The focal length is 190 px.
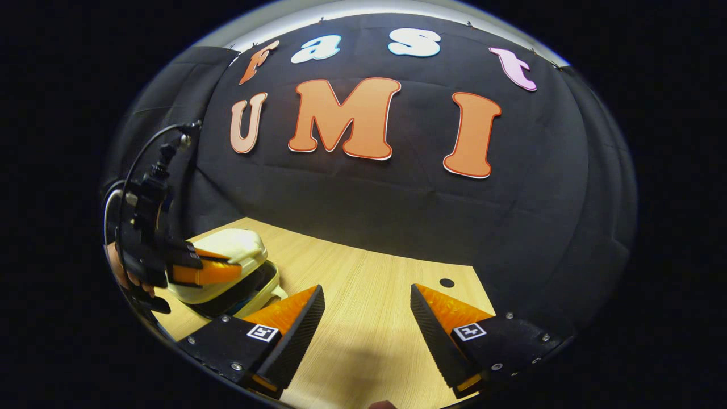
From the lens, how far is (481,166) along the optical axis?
45.2cm

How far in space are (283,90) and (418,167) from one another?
2.027 feet

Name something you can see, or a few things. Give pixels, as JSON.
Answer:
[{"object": "suitcase", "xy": [236, 250]}]

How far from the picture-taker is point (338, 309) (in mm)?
386

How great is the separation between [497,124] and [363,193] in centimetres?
50.2

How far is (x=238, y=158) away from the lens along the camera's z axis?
657 mm

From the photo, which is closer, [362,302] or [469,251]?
[362,302]

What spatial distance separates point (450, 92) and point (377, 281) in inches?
27.06

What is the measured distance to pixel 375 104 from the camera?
46.3 centimetres

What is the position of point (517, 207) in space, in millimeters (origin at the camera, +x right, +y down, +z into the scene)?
(501, -10, 457)

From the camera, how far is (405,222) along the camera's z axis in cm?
59.6

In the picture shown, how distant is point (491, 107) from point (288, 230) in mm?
938

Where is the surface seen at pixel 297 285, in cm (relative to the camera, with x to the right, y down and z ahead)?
(-19.4, 24.2, 45.0)

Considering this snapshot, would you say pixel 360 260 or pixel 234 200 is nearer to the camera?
pixel 360 260

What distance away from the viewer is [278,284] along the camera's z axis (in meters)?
0.370

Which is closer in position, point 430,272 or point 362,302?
point 362,302

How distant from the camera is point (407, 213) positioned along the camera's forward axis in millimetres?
579

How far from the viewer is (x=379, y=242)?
2.173 feet
